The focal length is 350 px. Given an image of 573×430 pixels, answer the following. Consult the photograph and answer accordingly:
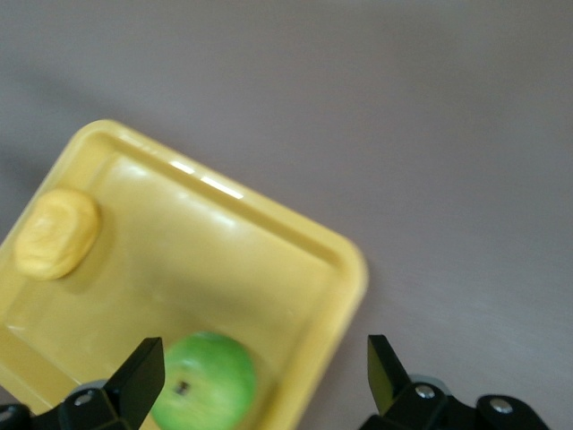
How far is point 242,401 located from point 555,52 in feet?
1.361

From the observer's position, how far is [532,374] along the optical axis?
27.2 centimetres

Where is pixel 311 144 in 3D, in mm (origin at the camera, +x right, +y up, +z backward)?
(22, 71, -344)

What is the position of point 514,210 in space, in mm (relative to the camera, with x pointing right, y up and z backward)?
(198, 5, -301)

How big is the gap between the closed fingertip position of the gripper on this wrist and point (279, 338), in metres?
0.147

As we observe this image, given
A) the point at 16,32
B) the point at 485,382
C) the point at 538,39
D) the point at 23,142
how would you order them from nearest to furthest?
the point at 485,382 < the point at 538,39 < the point at 23,142 < the point at 16,32

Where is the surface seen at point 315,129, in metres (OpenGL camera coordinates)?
(0.027, 0.087, -0.347)

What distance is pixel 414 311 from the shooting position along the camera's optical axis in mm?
296

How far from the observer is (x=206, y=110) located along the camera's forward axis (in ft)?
1.219

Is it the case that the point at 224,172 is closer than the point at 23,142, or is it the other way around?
the point at 224,172

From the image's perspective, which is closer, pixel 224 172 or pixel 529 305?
pixel 529 305

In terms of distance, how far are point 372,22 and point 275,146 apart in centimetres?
16.9

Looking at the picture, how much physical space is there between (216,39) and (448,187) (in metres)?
0.296

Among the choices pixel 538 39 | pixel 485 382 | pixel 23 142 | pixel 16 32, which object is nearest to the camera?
pixel 485 382

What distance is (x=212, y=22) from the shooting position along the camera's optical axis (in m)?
0.396

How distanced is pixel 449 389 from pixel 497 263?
0.112 m

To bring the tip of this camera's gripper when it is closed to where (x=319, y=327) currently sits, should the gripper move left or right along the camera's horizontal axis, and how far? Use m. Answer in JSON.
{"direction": "right", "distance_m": 0.036}

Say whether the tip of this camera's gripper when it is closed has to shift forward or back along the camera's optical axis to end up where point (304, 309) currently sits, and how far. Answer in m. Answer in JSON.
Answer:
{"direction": "forward", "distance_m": 0.142}

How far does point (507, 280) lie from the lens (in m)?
0.290

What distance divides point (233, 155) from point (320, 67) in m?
0.130

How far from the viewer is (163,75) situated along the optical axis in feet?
1.283

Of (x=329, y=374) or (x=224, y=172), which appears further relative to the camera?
(x=224, y=172)

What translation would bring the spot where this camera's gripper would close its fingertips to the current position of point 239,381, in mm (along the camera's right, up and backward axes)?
(-26, -63, -92)

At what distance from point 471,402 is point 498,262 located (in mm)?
116

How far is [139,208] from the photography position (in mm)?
354

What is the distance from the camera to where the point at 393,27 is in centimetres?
35.9

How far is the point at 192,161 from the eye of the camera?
32.7 cm
